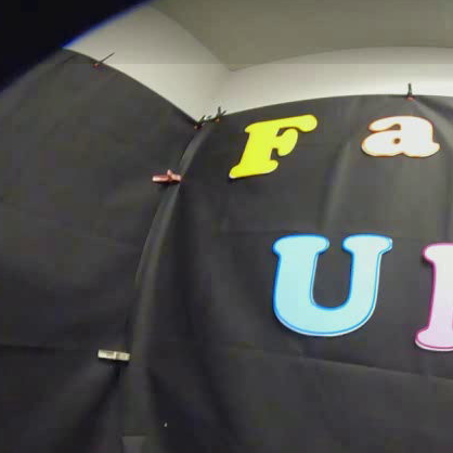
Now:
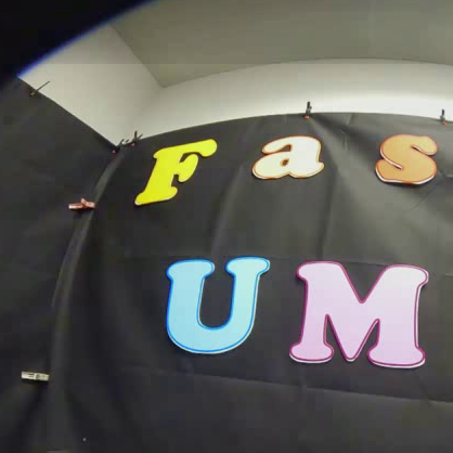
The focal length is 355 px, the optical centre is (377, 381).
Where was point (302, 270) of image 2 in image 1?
[429, 251]
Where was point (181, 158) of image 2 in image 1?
[278, 133]
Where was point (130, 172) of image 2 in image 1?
[219, 147]
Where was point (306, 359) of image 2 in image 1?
[433, 346]
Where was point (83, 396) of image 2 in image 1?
[170, 378]
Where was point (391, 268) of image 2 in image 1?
out of view
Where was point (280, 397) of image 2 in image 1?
[401, 386]
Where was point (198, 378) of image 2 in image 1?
[309, 362]
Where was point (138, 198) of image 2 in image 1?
[233, 171]
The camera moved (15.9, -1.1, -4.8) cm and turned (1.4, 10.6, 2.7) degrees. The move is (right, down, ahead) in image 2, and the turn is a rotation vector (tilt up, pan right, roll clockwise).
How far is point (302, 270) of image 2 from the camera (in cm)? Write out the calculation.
Match in image 1: (429, 251)
Lens distortion: too large to triangulate
Depth ≈ 90.4 cm
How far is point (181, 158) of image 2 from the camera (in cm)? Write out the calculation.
Match in image 1: (278, 133)
Lens distortion: too large to triangulate
Depth ≈ 88.3 cm
